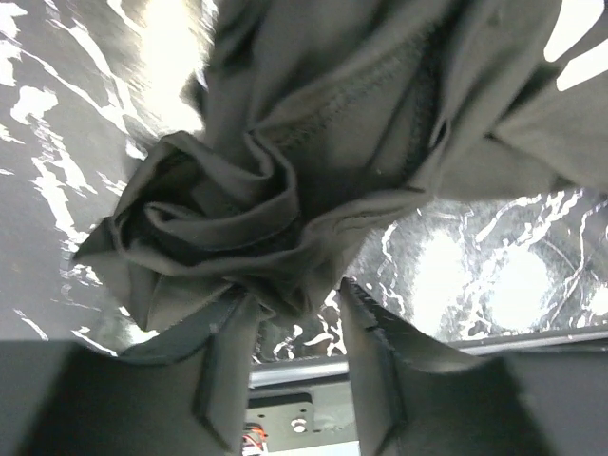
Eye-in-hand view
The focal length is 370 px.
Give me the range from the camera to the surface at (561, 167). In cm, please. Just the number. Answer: 20.8
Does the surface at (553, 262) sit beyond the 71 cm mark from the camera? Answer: no
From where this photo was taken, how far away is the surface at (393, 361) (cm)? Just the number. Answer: 9.0
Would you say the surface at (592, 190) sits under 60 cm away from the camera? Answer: yes
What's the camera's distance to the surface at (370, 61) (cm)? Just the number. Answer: 15.5
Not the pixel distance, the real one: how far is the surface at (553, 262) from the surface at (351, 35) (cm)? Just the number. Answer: 24.3
